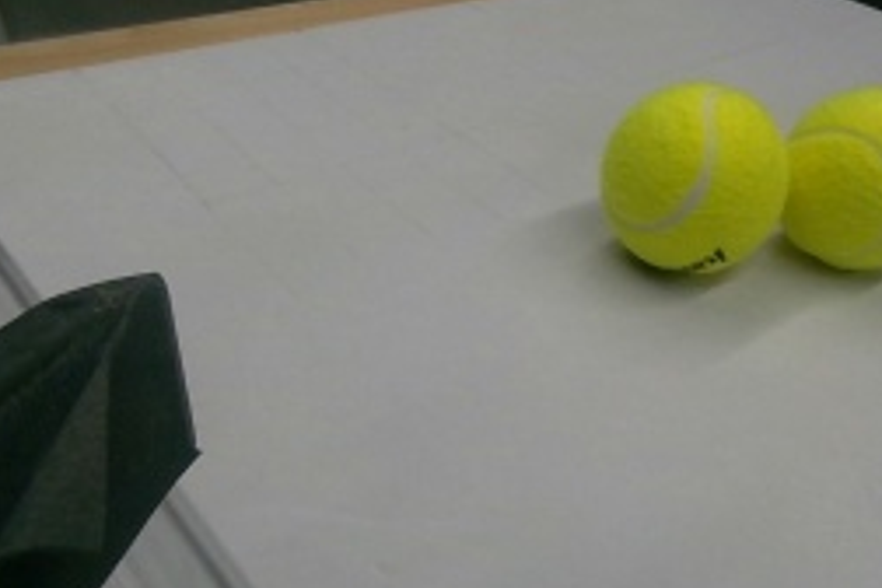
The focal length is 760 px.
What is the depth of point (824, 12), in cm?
57.0
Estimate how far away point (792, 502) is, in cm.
21.0
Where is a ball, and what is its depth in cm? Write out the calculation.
Location: (694, 176)
Edges: (694, 82), (694, 271)
Size in pixels = 271 - 82 = 189 px
Actual size ≈ 6.3 cm
Distance = focal length · actual size / size in pixels = 760 · 6.3 / 189 = 25.3 cm
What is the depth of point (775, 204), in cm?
26.2
